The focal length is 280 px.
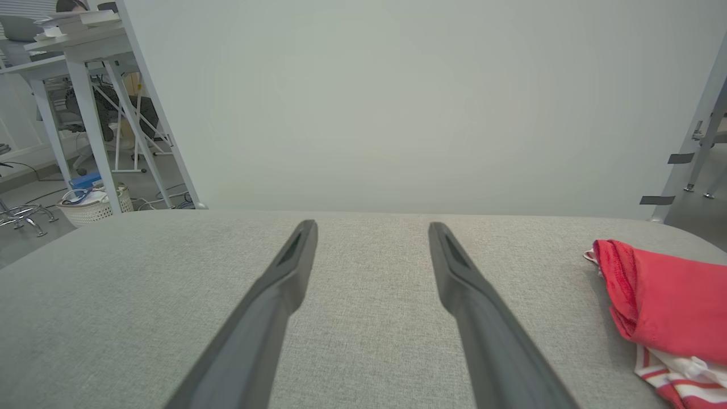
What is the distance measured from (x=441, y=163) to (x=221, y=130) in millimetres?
565

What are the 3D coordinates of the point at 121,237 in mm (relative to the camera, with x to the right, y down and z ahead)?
(-411, 57, 466)

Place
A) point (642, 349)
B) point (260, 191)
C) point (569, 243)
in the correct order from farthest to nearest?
point (260, 191) > point (569, 243) > point (642, 349)

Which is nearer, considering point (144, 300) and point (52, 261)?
point (144, 300)

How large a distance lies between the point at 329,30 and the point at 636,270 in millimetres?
606

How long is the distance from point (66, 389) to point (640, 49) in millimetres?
898

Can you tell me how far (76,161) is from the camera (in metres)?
2.409

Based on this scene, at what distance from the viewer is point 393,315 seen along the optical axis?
0.874 ft

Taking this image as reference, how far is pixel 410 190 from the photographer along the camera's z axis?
2.251ft

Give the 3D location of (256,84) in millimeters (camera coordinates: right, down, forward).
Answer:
(-247, -278, 646)

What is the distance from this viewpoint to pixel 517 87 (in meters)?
0.534

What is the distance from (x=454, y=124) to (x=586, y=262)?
36.9cm

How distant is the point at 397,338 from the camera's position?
24.5cm

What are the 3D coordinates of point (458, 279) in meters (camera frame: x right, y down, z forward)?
(0.028, 0.022, 0.081)

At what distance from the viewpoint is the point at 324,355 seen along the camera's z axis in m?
0.237

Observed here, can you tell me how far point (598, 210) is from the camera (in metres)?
0.612

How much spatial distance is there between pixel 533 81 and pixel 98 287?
76.7 centimetres

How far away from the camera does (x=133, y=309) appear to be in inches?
11.95

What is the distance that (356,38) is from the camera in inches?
21.81

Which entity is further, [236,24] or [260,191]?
[260,191]

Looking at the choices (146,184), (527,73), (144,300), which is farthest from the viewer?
(146,184)

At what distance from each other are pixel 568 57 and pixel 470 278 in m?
0.608

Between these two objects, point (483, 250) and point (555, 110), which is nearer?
point (483, 250)
